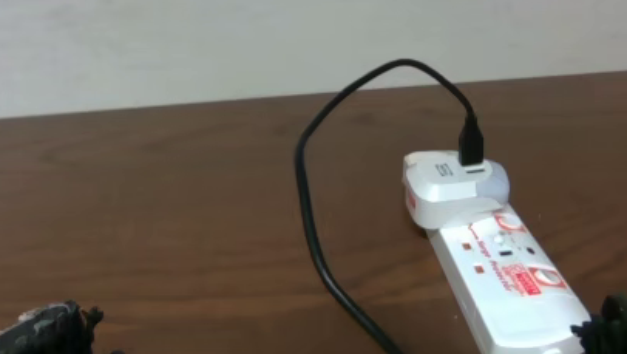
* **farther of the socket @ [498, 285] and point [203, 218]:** point [203, 218]
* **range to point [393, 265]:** 35.0 centimeters
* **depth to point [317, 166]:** 47.3 centimeters
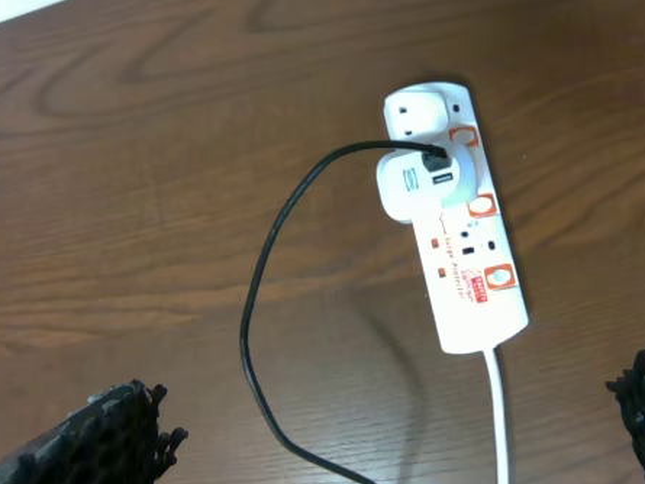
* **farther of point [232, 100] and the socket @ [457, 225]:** point [232, 100]
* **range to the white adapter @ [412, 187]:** 32.5 centimeters
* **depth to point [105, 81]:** 48.5 centimeters
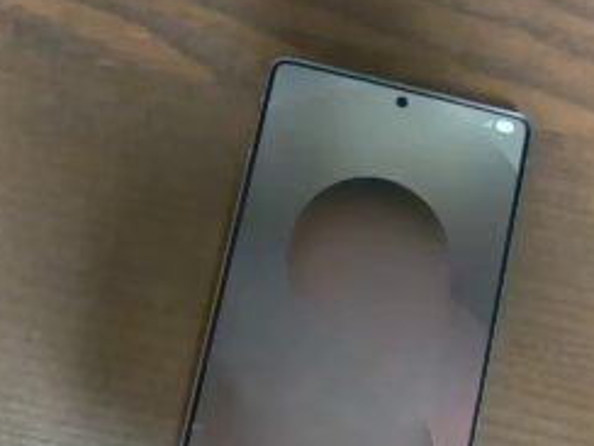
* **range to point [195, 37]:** 23.6 centimeters
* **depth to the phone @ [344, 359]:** 21.1 centimeters
